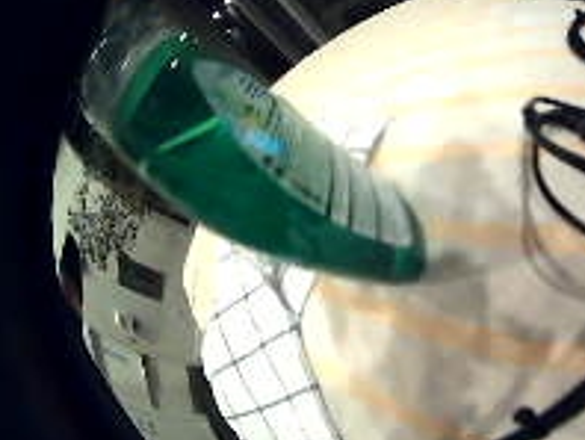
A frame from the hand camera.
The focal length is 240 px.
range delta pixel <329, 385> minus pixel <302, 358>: -3cm
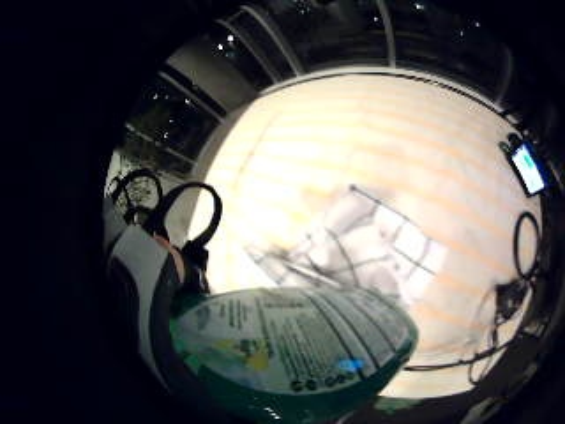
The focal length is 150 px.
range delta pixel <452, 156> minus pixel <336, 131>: -10cm
